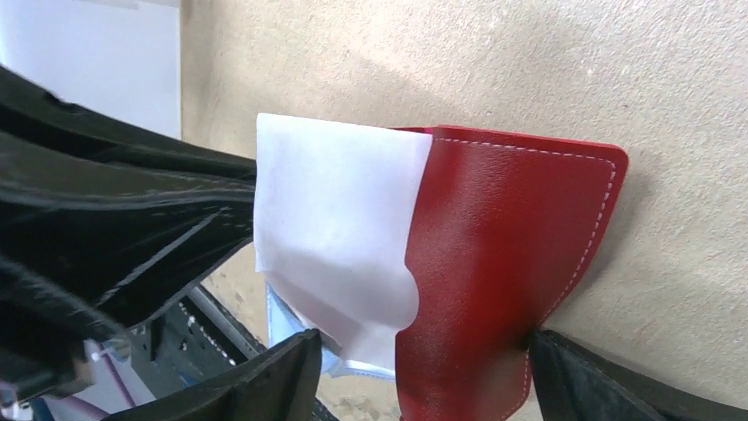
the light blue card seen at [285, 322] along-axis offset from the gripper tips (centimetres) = 1.4
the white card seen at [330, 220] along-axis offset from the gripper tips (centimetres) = 2.4
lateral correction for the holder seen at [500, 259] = right
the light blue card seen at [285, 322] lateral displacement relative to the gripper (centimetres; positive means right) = -5.0
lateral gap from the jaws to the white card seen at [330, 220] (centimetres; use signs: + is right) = -3.0
